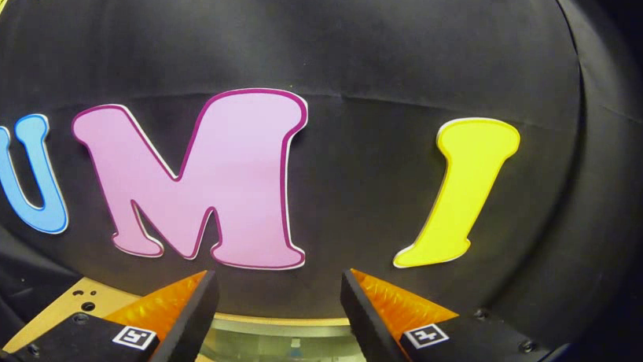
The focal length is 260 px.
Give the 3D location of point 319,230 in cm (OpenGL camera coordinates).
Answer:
(-0.1, -7.9, -35.0)

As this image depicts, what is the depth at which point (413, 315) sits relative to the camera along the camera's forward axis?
9.4 cm

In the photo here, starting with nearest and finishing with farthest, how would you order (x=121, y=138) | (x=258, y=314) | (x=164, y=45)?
(x=164, y=45)
(x=121, y=138)
(x=258, y=314)

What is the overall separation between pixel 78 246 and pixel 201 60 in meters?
0.55

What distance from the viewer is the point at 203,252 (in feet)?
1.18

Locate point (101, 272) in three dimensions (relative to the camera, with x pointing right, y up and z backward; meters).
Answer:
(-0.558, -0.291, -0.431)

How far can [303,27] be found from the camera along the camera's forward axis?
0.23 metres

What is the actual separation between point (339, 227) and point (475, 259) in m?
0.32

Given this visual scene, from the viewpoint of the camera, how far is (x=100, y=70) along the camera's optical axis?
208 mm

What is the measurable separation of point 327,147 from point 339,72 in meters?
0.10

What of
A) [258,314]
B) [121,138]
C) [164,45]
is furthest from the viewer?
[258,314]

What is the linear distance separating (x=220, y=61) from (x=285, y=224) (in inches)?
9.79

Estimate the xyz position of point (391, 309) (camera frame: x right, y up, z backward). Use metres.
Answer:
(0.035, -0.068, -0.103)

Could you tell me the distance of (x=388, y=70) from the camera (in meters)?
0.26

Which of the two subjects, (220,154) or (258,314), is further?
(258,314)

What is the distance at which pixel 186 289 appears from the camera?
0.11m

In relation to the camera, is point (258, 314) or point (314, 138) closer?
point (314, 138)

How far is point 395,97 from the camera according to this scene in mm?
271

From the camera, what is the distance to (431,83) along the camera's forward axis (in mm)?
265

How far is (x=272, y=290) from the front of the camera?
0.42m

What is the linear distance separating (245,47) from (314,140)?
0.14 meters

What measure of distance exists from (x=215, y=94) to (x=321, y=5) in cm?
16.9

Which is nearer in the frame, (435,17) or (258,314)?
(435,17)
